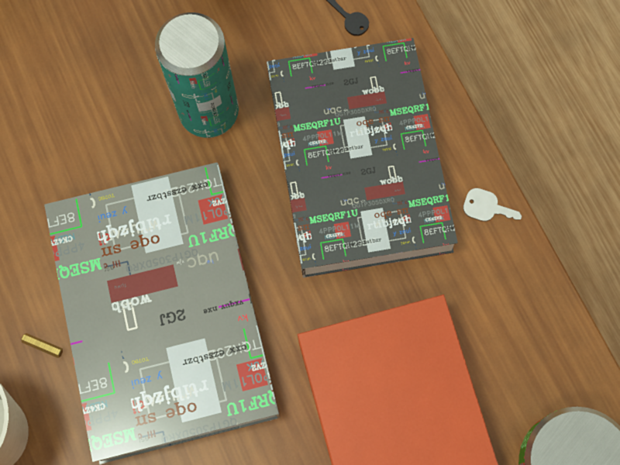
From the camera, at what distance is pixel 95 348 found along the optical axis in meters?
0.826

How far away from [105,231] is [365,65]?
0.262 meters

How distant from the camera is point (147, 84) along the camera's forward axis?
3.021ft

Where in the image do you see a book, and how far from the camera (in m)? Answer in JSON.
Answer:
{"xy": [159, 314], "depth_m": 0.833}

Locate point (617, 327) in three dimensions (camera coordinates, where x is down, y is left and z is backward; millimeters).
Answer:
(136, -441, -1485)

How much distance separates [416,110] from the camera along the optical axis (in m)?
0.876

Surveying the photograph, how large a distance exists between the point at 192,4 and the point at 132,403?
1.205 feet

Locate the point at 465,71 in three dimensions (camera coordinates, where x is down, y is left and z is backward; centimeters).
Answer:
(-24.9, -24.1, -160.5)

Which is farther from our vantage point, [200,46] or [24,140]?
[24,140]

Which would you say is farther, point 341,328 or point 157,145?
point 157,145

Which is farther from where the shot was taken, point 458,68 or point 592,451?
point 458,68

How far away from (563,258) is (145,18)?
810 mm

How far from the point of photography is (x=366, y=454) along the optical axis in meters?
0.785

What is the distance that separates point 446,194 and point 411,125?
67 millimetres

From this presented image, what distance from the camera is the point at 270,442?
2.717ft

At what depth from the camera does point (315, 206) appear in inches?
33.60

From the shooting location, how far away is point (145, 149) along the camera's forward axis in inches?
35.55

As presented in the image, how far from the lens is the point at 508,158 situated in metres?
1.562
